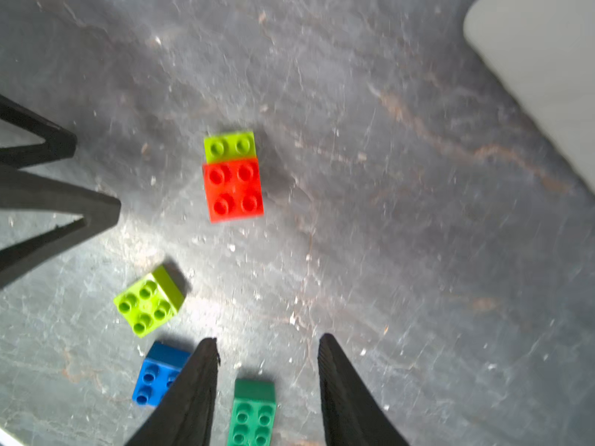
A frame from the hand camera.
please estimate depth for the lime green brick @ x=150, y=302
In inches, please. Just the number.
6.6
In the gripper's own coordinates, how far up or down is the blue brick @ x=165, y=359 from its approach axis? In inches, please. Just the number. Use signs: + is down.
3.1
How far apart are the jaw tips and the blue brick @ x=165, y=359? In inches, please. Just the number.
4.7
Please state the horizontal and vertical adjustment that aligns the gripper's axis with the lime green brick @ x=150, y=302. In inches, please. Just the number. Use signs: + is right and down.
(-3.1, 1.4)
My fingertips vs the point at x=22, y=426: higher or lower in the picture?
higher
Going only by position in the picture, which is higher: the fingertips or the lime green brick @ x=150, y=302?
the lime green brick @ x=150, y=302
